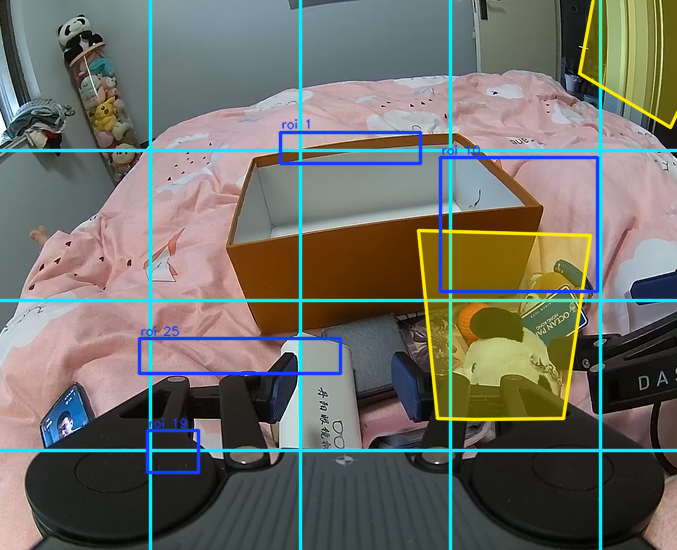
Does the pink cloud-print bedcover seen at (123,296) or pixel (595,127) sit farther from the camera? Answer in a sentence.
It's pixel (595,127).

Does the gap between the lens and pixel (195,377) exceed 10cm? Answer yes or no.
Yes

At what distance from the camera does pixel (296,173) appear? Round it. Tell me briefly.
Maybe 44cm.

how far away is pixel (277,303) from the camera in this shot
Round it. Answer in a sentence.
It's roughly 31cm from the lens.

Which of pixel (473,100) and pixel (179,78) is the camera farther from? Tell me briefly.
Pixel (179,78), I'd say.

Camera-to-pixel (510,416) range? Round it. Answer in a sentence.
That's 7cm.

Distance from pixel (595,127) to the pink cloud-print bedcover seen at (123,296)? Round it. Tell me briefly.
93cm

